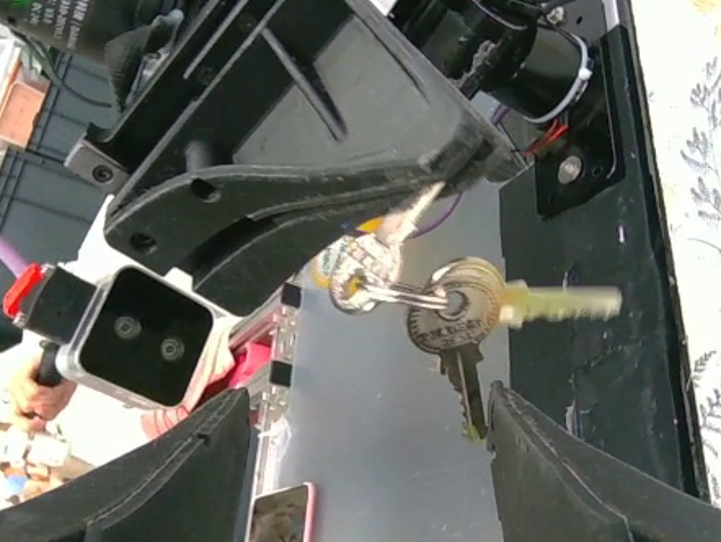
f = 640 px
> Give me the range from the camera to the point at 56,297. Answer in inches. Leave out the unit.
8.7
> Give me the range from the camera to the point at 168,390. Answer in inches. Leave out the unit.
9.1
> Give me the range from the camera to the point at 367,410. Answer in inches. Leave out the unit.
23.4
> Give me the range from the camera to the point at 467,508. Answer in inches. Leave out the unit.
17.1
